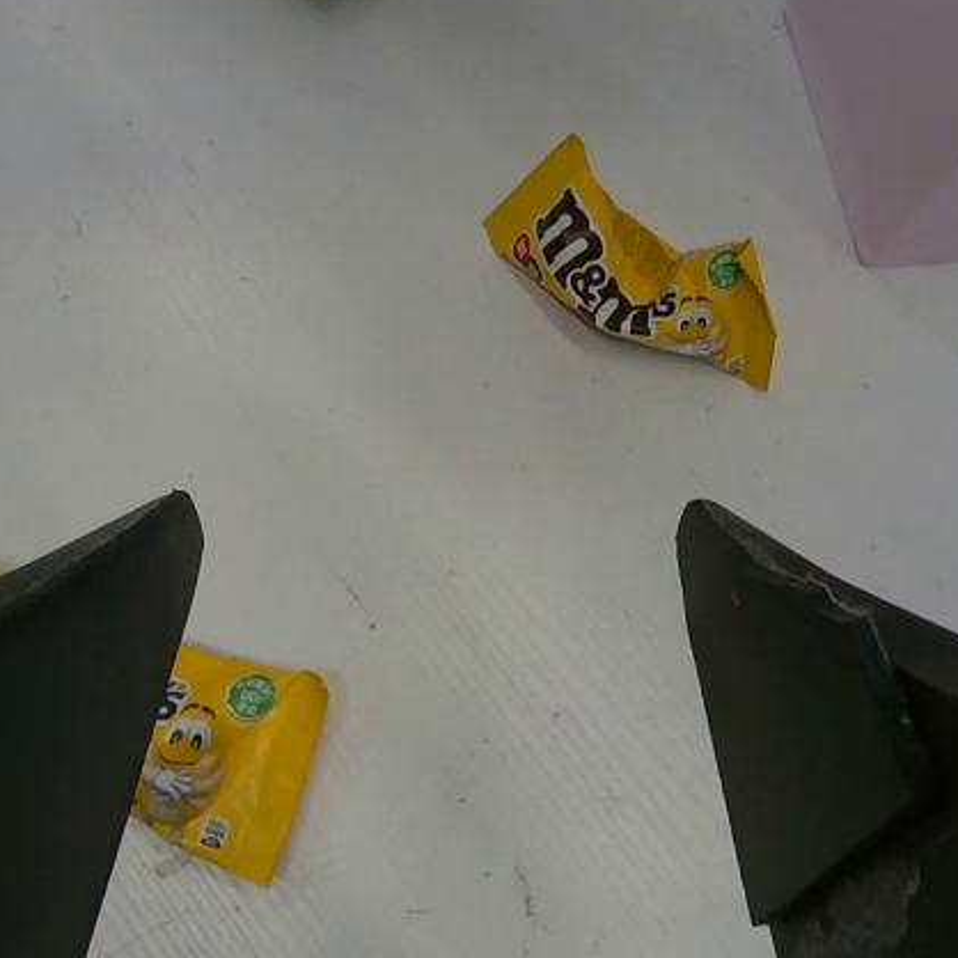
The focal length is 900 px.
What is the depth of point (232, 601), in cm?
32.5
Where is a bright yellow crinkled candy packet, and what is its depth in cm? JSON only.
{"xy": [232, 746], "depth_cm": 29.3}
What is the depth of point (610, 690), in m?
0.32
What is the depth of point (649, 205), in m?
0.40
